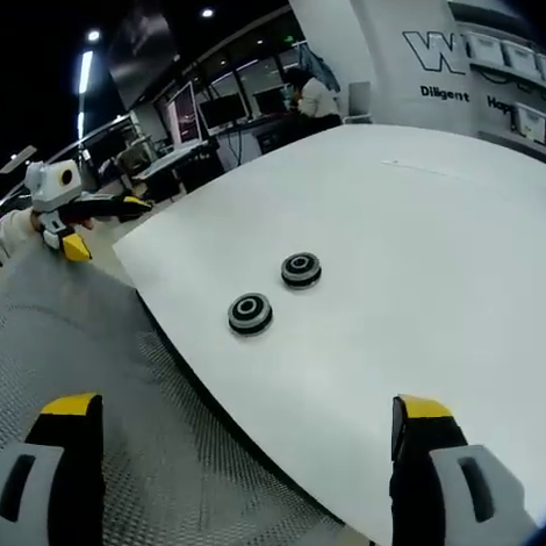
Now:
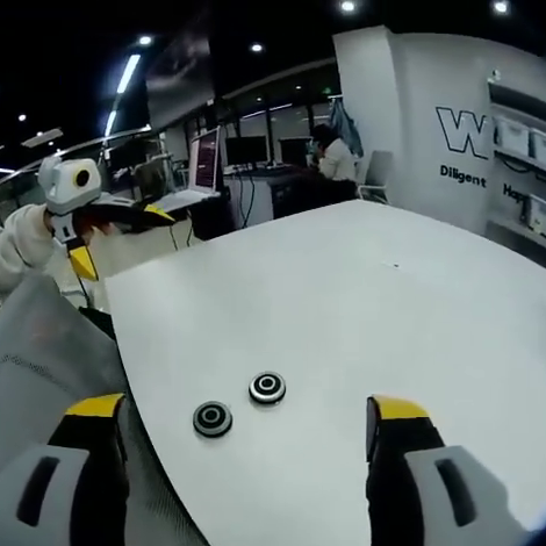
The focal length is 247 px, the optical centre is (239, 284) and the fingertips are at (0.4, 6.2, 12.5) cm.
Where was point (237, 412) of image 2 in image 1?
[274, 300]
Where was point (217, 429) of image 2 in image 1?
[255, 320]
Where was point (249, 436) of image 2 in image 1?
[289, 325]
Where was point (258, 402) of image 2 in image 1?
[292, 284]
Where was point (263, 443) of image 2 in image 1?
[305, 332]
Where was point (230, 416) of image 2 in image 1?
[268, 304]
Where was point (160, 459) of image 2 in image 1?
[198, 375]
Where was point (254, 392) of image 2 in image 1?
[287, 273]
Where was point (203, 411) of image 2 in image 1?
[238, 305]
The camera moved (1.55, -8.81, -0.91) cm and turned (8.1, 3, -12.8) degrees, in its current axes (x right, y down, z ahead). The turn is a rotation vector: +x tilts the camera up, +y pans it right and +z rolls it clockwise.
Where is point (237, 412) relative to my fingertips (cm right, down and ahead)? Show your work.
Same point in image 1: (274, 300)
Lens distortion: too large to triangulate
Depth by eye ≈ 26.0 cm
Right of the camera ≈ -0.2 cm
Down from the camera ≈ 15.0 cm
Offset = (right, down, depth) - fingertips = (-0.2, 15.0, 26.0) - (0.4, 6.2, 12.5) = (-0.6, 8.8, 13.5) cm
Is that point where the fingertips would close? no
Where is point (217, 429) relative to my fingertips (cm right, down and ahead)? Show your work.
Same point in image 1: (255, 320)
Lens distortion: too large to triangulate
Depth by eye ≈ 22.7 cm
Right of the camera ≈ -2.3 cm
Down from the camera ≈ 15.3 cm
Offset = (right, down, depth) - fingertips = (-2.3, 15.3, 22.7) - (0.4, 6.2, 12.5) = (-2.7, 9.1, 10.2) cm
Is that point where the fingertips would close? no
